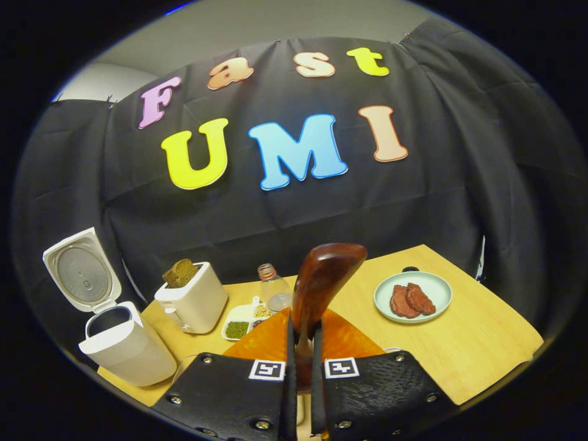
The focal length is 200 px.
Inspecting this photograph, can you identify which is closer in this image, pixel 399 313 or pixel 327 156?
pixel 399 313

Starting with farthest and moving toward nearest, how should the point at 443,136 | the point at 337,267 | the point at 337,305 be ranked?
the point at 443,136 → the point at 337,305 → the point at 337,267

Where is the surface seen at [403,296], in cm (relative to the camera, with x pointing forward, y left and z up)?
(40.8, -27.3, -21.6)

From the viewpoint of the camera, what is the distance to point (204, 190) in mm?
777

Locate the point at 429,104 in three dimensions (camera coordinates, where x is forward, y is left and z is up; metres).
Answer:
(0.600, -0.622, 0.626)

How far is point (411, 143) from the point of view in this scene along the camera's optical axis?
672 mm

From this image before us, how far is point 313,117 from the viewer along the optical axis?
2.320ft

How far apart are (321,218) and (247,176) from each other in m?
0.35

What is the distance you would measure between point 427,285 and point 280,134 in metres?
0.79

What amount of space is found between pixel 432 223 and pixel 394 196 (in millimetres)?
233

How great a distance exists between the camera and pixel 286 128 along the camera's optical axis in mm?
724

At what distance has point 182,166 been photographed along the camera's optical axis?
74.7 centimetres

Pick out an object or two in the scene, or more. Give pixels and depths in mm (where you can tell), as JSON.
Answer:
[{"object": "pale green round plate", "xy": [386, 297], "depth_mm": 437}, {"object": "small white divided tray", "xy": [242, 321], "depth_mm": 462}, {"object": "clear bottle", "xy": [274, 288]}, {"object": "white toaster", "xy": [193, 303], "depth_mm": 418}, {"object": "dark reddish-brown wooden spoon", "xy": [324, 282], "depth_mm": 86}, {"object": "light wooden table", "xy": [478, 343]}]

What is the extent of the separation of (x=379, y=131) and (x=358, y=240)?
0.53 m

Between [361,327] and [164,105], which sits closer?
[361,327]

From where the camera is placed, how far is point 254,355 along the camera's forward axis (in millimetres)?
75

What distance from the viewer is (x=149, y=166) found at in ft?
2.39

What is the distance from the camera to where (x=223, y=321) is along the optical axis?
1.579 feet
